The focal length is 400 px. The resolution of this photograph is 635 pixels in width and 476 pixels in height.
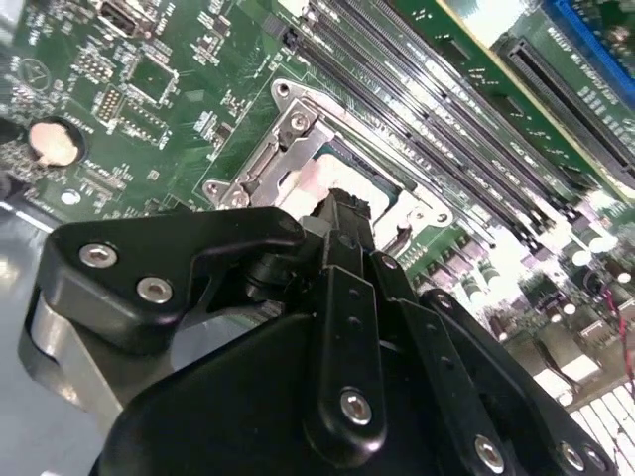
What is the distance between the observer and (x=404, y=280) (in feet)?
0.391

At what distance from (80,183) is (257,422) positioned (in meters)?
0.169

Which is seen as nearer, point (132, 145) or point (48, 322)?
point (48, 322)

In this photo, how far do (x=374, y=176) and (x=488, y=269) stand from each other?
0.269ft

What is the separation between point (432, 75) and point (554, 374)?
161 millimetres

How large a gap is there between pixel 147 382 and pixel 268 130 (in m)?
0.124

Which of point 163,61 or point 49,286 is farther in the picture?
point 163,61

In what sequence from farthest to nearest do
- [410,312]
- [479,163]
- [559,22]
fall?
[479,163]
[559,22]
[410,312]

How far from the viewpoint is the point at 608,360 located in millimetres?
201

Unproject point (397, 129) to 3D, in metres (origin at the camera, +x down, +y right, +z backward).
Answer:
(-0.045, 0.035, -0.167)

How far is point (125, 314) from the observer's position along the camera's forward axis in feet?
0.209

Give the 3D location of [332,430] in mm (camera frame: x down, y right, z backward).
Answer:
(29, 3, -58)

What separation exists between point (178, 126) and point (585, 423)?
0.243m

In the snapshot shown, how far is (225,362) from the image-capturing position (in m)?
0.068

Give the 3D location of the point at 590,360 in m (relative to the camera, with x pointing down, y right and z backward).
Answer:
(0.063, 0.139, -0.196)

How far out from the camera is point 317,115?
0.161 meters

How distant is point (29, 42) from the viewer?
0.507 ft

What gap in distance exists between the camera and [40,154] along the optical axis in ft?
0.563

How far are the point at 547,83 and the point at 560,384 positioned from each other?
0.151m

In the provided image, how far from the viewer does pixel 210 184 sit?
184 millimetres

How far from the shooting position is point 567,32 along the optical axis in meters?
0.147

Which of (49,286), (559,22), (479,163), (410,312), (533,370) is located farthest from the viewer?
(533,370)

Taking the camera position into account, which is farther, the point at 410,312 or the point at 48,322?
the point at 410,312
